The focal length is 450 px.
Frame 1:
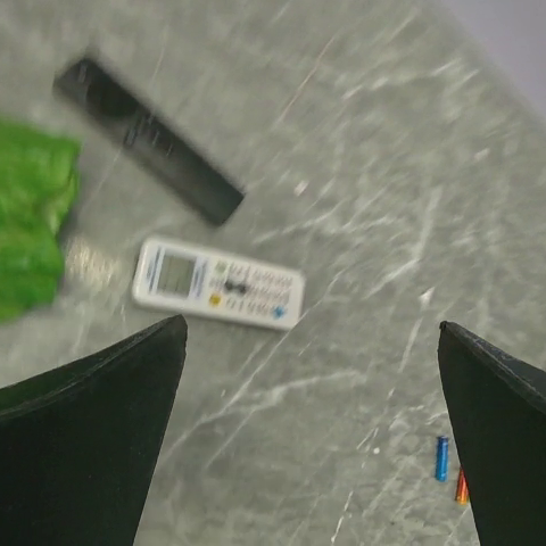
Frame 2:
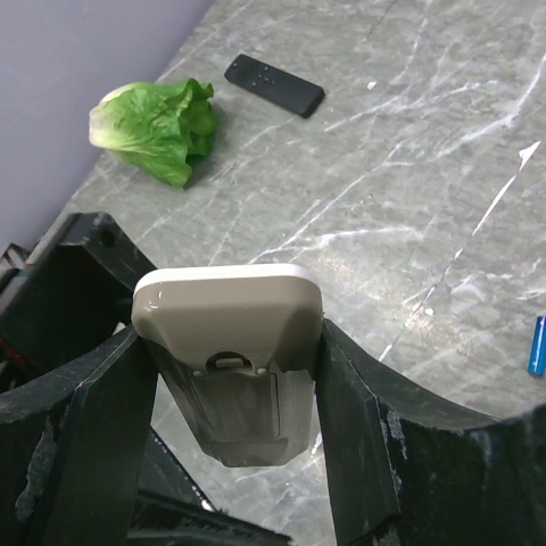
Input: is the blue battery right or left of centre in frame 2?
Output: Right.
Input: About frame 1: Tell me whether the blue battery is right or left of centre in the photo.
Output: Right.
